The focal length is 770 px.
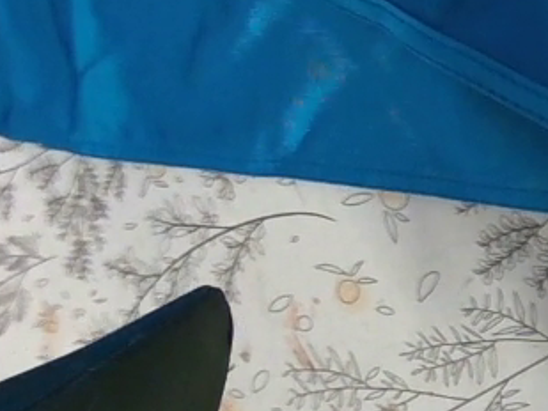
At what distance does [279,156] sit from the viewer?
258mm

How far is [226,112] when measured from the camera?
268 mm

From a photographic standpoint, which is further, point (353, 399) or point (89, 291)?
point (89, 291)

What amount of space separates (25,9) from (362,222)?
0.537ft

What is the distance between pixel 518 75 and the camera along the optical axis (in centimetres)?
18.1

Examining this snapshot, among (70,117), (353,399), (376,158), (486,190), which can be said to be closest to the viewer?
(486,190)

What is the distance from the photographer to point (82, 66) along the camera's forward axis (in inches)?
11.97

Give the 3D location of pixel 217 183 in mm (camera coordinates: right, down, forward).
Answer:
(-18, -8, 278)

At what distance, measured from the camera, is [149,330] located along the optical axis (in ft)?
0.406

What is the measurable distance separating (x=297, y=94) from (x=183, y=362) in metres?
0.135

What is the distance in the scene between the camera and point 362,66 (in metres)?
0.233

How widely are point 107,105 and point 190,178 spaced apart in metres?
0.043

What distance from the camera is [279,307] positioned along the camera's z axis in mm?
269

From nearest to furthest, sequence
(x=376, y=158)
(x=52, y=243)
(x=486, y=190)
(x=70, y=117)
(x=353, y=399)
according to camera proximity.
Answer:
(x=486, y=190), (x=376, y=158), (x=353, y=399), (x=70, y=117), (x=52, y=243)

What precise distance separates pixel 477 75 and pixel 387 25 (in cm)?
3.5

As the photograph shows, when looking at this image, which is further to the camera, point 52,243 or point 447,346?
point 52,243

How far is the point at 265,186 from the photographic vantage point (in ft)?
0.870

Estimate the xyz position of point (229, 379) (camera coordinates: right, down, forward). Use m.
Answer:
(-0.015, 0.063, 0.289)

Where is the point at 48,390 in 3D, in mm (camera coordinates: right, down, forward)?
(-26, 23, 101)

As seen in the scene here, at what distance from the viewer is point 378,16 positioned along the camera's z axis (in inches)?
8.45

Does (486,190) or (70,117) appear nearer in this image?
(486,190)

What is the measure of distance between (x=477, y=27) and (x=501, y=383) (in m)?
0.105

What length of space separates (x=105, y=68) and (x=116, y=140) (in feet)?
0.086
